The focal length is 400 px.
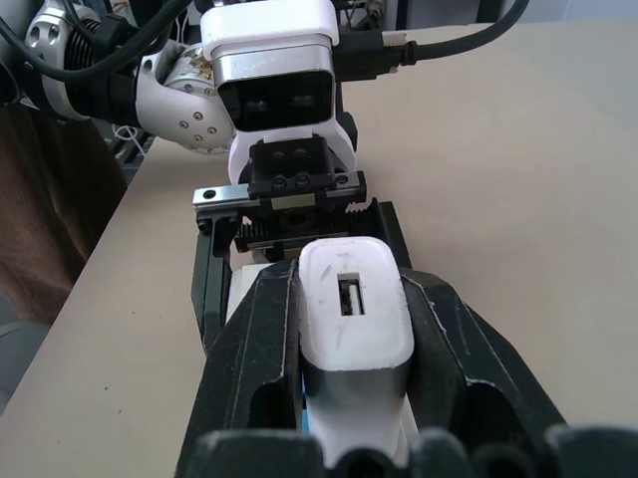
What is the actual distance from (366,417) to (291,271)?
3.5 cm

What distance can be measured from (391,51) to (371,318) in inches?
4.37

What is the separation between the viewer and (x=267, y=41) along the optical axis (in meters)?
0.127

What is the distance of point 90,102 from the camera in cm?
24.5

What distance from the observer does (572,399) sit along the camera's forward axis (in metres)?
0.148

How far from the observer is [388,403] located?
0.080m

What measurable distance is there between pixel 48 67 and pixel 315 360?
0.218m

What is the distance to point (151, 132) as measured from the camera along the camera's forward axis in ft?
0.876

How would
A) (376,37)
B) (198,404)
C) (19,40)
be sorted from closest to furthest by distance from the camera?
(198,404) < (376,37) < (19,40)

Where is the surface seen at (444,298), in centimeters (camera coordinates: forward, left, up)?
(7.6, -2.5, -1.1)

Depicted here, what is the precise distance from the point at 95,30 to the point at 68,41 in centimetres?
1.6

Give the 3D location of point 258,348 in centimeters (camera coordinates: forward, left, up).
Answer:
(6.3, 0.9, -1.7)

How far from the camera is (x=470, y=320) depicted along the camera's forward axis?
70mm

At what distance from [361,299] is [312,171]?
92 millimetres

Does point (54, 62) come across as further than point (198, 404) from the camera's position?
Yes

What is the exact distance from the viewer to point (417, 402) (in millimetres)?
76

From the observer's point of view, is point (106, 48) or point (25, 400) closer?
point (25, 400)

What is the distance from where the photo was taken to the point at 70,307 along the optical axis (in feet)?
0.645

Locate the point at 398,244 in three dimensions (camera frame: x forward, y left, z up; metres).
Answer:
(0.151, -0.032, -0.002)

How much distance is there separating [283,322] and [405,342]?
2.4cm

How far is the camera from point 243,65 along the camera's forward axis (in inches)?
5.04

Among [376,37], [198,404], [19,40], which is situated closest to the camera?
[198,404]

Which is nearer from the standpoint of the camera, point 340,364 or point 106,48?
point 340,364
